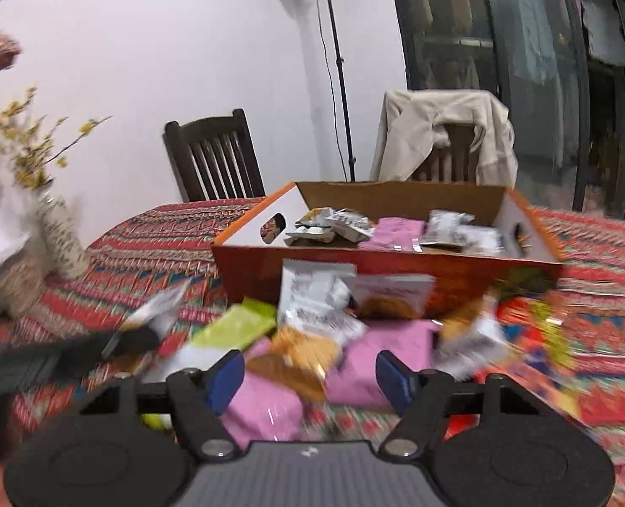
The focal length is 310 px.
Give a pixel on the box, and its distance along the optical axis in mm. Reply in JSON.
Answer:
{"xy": [256, 273], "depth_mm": 292}

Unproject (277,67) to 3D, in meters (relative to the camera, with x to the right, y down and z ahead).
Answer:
(-0.173, -0.944, 1.368)

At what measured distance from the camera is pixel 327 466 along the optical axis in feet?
0.156

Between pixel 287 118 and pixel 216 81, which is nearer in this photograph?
pixel 216 81

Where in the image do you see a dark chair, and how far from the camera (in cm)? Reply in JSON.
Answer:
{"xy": [214, 165], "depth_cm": 97.2}

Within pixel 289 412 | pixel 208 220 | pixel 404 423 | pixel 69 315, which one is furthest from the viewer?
pixel 208 220

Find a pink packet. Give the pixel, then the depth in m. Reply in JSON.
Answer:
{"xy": [264, 403], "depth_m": 0.177}

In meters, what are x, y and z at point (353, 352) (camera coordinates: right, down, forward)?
(0.029, 0.069, 0.211)

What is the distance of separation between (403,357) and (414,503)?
0.169 meters

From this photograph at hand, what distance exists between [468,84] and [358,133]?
3.619 ft

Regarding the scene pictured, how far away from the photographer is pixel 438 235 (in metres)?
0.369

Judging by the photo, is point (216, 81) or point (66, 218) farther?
point (216, 81)

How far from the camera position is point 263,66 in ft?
4.114

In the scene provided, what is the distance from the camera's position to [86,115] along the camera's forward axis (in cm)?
54.7

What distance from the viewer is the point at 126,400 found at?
0.217ft

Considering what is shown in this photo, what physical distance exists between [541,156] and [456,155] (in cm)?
148.0

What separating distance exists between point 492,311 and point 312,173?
5.688 feet

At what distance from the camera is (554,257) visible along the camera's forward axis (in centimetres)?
20.2

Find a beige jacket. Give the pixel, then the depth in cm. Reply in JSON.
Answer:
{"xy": [408, 133], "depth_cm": 106.5}

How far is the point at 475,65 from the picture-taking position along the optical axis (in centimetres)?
177.8

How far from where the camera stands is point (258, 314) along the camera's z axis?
0.870 feet

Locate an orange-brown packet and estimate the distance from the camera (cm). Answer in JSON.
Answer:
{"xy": [293, 365], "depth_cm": 18.6}
